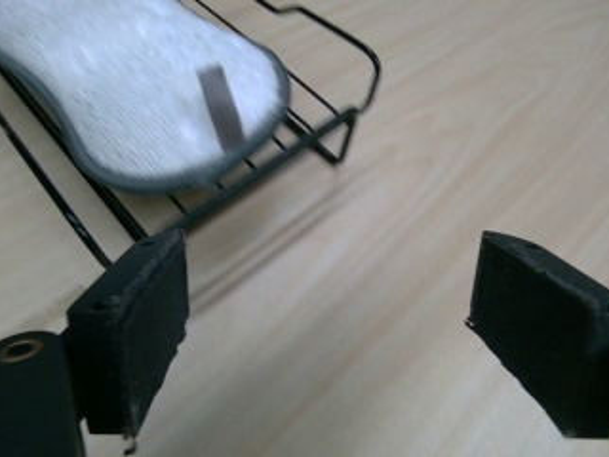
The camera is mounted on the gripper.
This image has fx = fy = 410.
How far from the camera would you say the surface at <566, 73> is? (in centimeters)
~29.4 cm
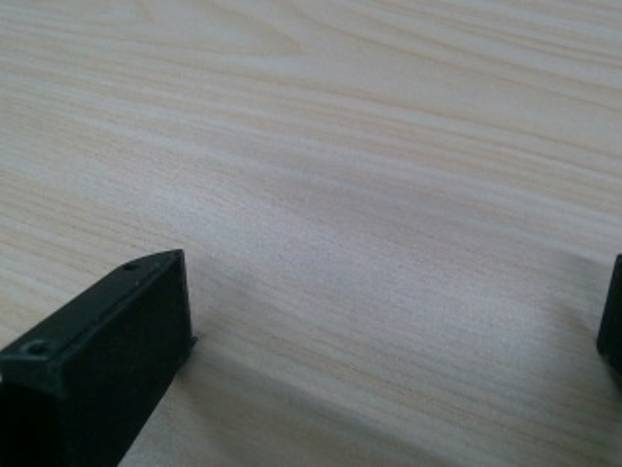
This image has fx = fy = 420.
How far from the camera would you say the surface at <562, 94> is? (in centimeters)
~12.8 cm
